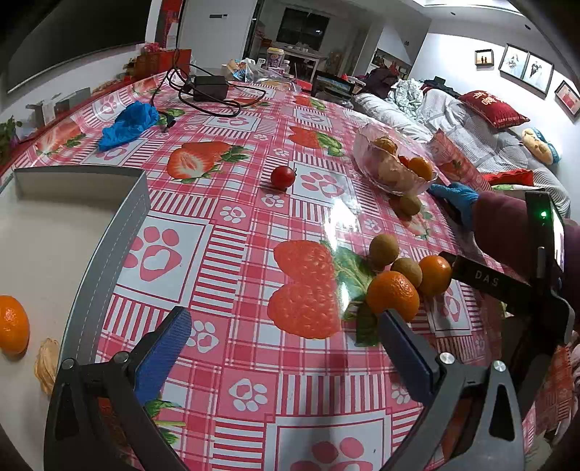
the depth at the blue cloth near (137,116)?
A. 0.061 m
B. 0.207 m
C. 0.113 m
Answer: B
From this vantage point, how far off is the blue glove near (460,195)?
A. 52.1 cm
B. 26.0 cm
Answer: B
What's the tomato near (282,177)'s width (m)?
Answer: 0.021 m.
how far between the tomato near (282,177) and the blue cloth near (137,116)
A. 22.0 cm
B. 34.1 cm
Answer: A
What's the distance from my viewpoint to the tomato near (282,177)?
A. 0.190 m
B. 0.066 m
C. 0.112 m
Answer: A
